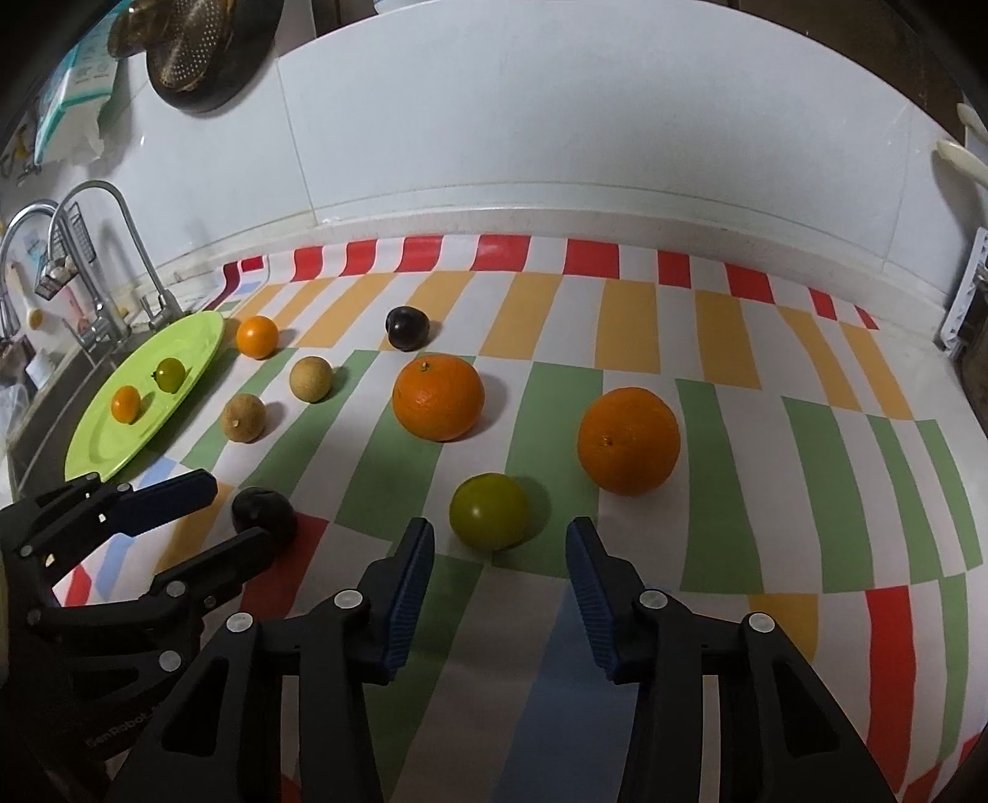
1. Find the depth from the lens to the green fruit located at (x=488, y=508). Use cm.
12.7
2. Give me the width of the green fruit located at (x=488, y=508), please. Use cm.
2.8
